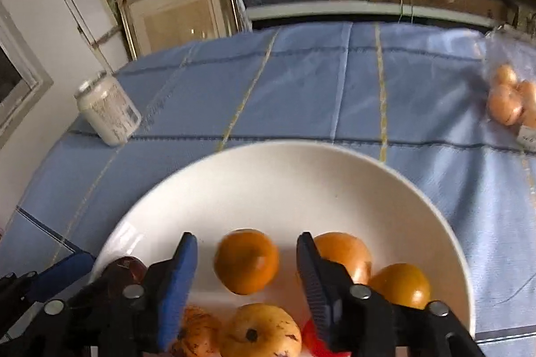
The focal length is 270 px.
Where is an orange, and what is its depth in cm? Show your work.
Location: (247, 261)
Endpoints: (224, 236), (267, 285)
Span in pixels = √((267 − 224)² + (285 − 236)²) = 65 px
Real span ≈ 3.9 cm
Depth = focal length × real span ÷ span in pixels = 270 × 3.9 ÷ 65 = 16.2 cm
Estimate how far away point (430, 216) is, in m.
0.136
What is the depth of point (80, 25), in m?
1.041
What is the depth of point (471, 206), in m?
0.156
